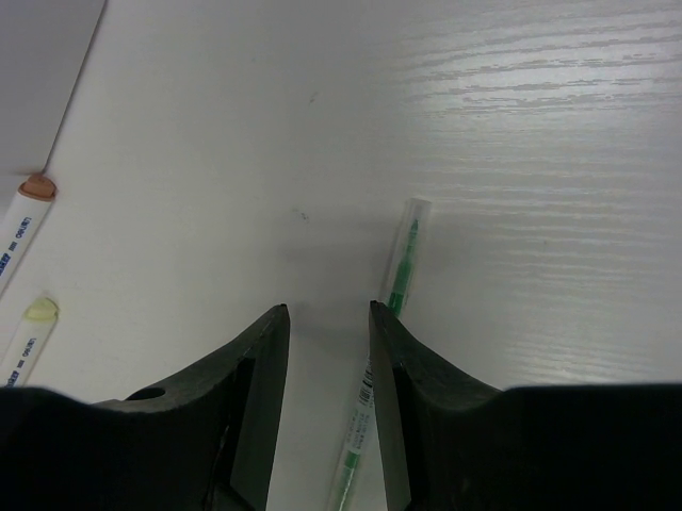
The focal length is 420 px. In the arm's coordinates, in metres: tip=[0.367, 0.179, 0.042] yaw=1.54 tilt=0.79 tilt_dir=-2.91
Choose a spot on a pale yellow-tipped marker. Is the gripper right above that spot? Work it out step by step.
Pale yellow-tipped marker: pixel (38, 319)
Spot straight below the gripper: (340, 302)
Gap right in the picture ≈ -0.144 m
Gap up in the picture ≈ -0.013 m
Picture right, in the arm's axes = (cos(yaw), sin(yaw)) = (cos(1.54), sin(1.54)) = (0.031, 1.000)
Picture up, in the arm's axes = (-sin(yaw), cos(yaw)) = (-1.000, 0.031)
Move = gap right × picture right + gap up × picture up = -0.144 × (0.031, 1.000) + (-0.013) × (-1.000, 0.031) = (0.009, -0.144) m
New position = tip + move = (0.367, 0.179) + (0.009, -0.144) = (0.376, 0.035) m
Distance to move = √(0.009² + (-0.144)²) = 0.144 m
Lined up (within 0.02 m)? 0.144 ≥ 0.02, so no
